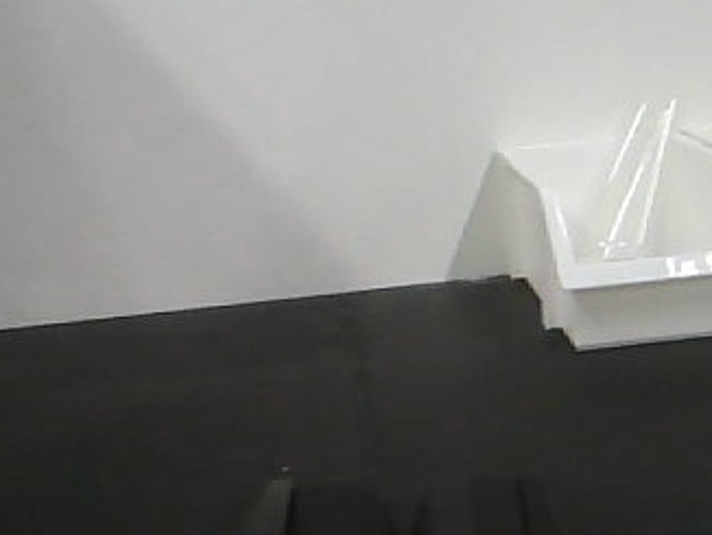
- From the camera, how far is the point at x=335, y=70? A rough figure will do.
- about 35 in
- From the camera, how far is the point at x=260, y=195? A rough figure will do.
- about 36 in
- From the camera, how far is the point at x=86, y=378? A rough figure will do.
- about 31 in
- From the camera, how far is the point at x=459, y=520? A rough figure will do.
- about 4 in
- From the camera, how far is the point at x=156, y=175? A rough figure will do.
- about 36 in
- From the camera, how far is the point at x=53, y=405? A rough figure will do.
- about 29 in
